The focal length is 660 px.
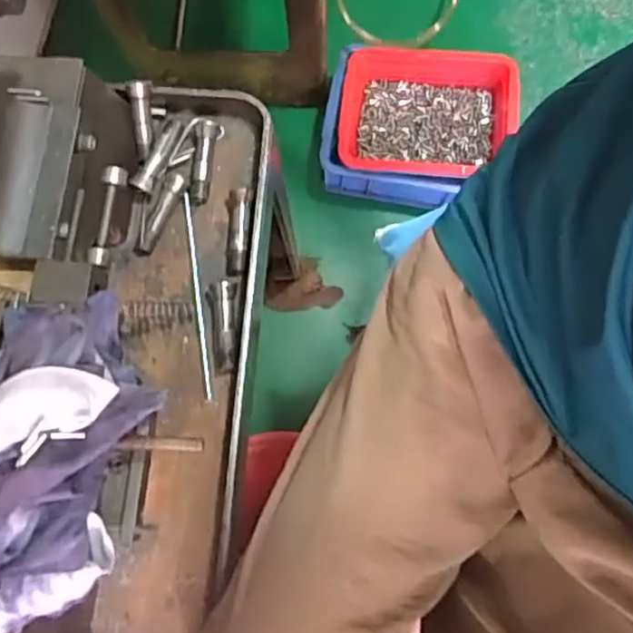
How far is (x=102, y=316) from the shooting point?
394 mm

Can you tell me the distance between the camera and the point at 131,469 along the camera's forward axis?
426 mm

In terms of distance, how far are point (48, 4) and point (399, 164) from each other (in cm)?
81.2

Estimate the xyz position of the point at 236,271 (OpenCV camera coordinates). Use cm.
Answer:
(-7.3, -4.5, 60.9)

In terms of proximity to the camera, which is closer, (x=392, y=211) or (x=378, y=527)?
(x=378, y=527)

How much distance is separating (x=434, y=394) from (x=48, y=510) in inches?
9.05

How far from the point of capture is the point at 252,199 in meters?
0.613

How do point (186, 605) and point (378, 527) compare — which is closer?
point (378, 527)

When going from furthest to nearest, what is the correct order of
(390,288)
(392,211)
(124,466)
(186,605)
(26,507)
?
(392,211) → (186,605) → (390,288) → (124,466) → (26,507)

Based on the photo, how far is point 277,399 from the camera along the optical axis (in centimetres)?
128.2

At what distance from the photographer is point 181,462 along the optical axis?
23.58 inches

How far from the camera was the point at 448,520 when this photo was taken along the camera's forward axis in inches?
17.61

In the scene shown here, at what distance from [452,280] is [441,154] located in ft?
2.793

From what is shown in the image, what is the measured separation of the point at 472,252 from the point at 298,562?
0.730 ft

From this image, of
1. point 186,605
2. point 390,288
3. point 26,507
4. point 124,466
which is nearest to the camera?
point 26,507

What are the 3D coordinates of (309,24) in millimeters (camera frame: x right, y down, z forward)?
(-12, -483, 1024)

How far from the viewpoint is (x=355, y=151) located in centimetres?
121.0

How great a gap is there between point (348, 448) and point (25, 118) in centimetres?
32.6

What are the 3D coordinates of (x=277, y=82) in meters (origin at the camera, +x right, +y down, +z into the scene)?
(-0.077, -0.454, 1.219)

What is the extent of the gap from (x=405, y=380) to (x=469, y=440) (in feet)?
0.174

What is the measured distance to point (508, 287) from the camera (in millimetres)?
422

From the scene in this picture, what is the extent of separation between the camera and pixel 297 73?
3.881 ft

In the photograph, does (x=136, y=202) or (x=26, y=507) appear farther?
(x=136, y=202)
